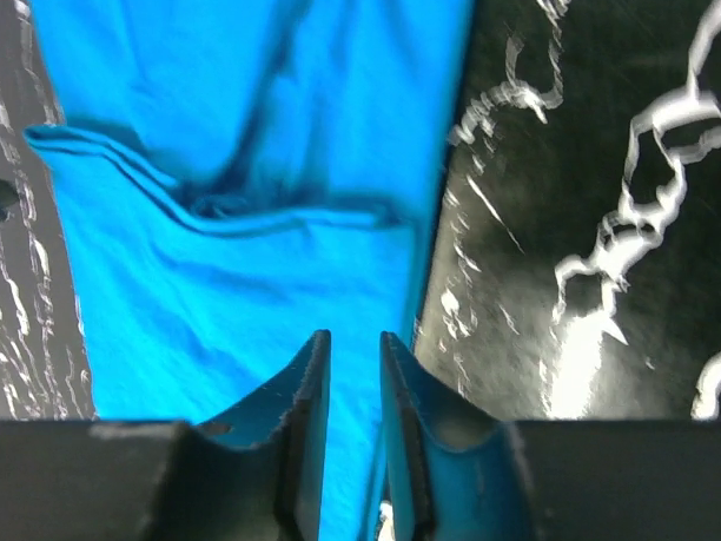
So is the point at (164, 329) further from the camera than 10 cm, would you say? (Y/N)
Y

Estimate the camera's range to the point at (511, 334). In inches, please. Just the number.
7.1

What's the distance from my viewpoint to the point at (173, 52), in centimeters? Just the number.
20.2

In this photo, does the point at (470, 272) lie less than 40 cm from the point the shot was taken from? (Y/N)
Y

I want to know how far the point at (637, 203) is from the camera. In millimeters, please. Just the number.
146

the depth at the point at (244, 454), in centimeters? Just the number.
4.4

